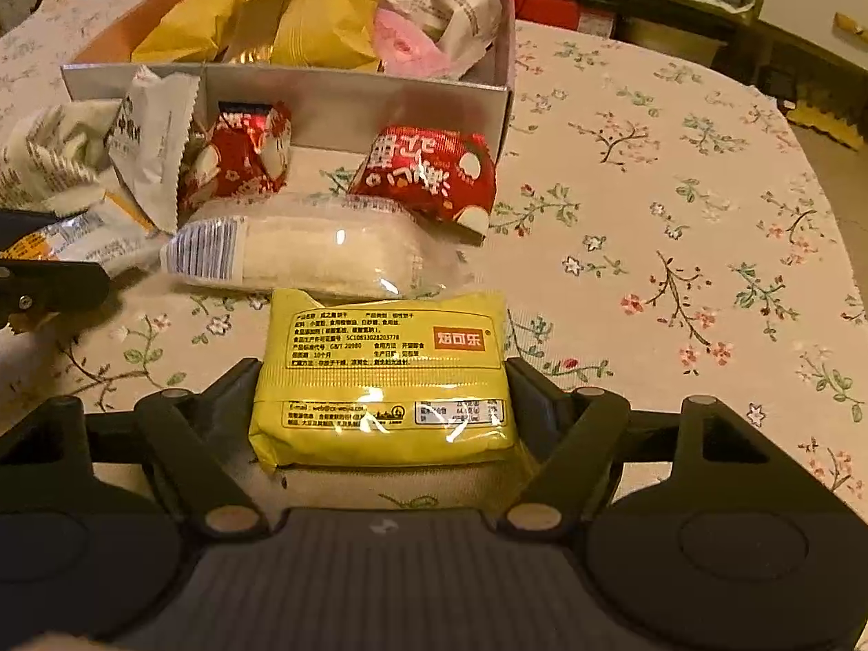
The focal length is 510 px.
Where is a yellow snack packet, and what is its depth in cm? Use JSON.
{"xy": [395, 382], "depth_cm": 12.5}
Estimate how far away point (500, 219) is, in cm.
22.1
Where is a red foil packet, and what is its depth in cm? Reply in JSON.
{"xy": [441, 174], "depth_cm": 19.8}
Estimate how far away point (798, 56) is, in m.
0.784
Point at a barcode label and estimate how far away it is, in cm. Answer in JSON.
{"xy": [207, 249], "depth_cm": 18.1}
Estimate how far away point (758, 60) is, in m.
0.833
